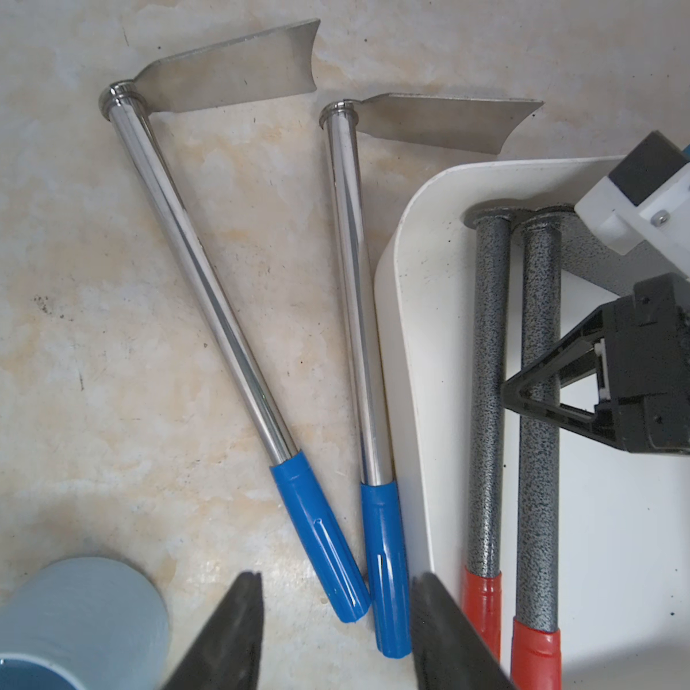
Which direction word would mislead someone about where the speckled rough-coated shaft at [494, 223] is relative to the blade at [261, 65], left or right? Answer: left
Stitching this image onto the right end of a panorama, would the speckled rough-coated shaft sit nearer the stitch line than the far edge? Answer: no
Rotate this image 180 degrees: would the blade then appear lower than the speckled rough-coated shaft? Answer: yes
